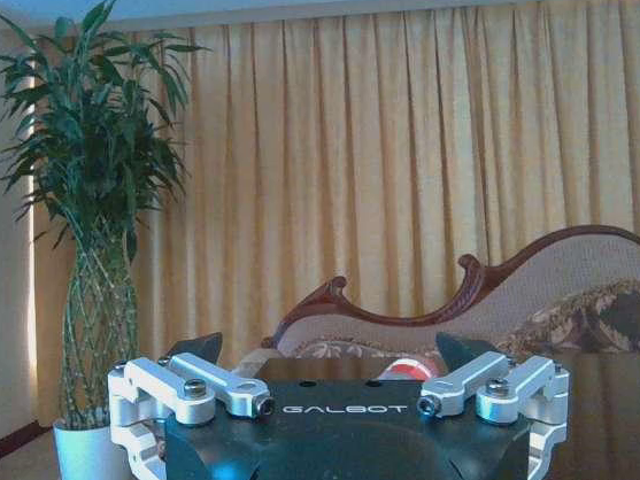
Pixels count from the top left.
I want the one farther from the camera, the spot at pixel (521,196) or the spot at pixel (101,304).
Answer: The spot at pixel (521,196).
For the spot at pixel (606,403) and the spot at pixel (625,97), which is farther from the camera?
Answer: The spot at pixel (625,97).
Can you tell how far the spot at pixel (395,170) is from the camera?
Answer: 8.2 ft.
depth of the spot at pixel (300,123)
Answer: 8.3 ft.
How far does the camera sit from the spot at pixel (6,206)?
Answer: 7.8 ft.
